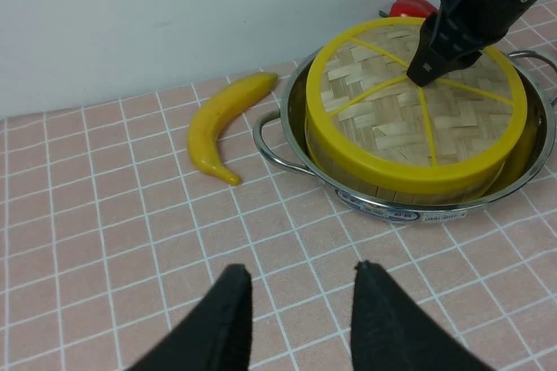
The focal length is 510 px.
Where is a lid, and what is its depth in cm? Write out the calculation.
Pixel: (413, 136)
Edges: (311, 65), (512, 148)
Size in the image = sqrt((512 - 311)^2 + (148 - 65)^2) = 217 px
Physical size: about 21.1 cm
Depth = focal length * physical size / size in the image = 510 * 21.1 / 217 = 49.6 cm
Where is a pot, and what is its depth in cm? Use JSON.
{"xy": [387, 211], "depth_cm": 47.2}
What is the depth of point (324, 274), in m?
0.487
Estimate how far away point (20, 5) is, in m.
0.549
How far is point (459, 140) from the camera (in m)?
0.477
